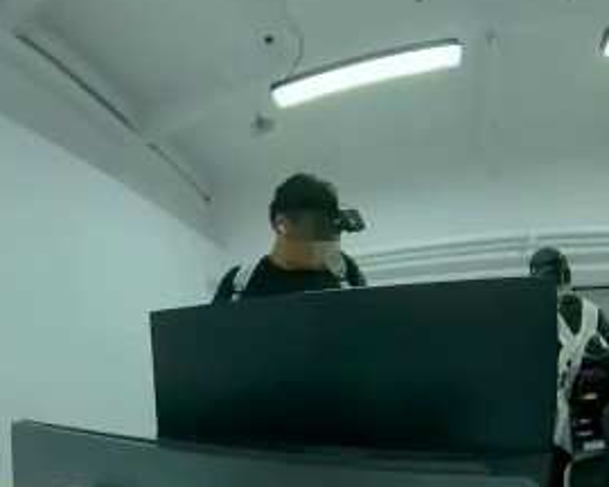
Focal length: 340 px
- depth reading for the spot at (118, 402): 159 cm
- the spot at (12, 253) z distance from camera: 126 cm
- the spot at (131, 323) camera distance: 193 cm
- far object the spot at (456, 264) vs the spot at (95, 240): the spot at (456, 264)
